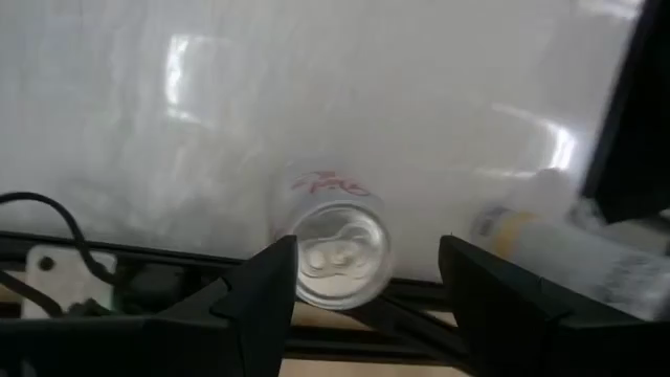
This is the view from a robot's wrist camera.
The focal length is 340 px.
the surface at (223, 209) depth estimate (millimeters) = 252
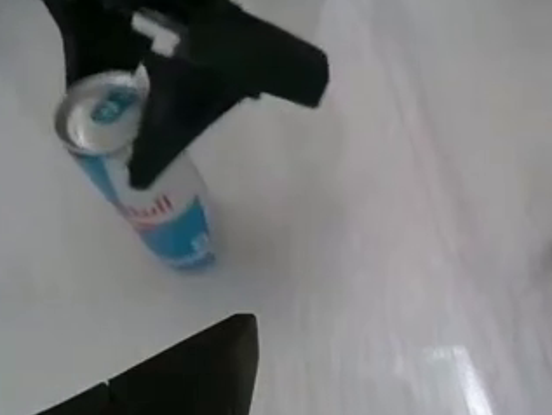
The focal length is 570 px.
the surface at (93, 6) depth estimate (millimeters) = 311
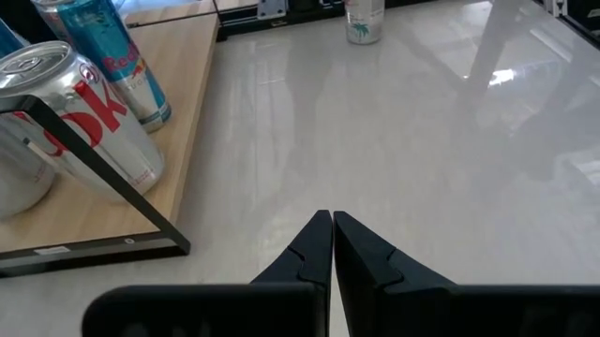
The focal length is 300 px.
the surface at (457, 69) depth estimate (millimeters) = 398
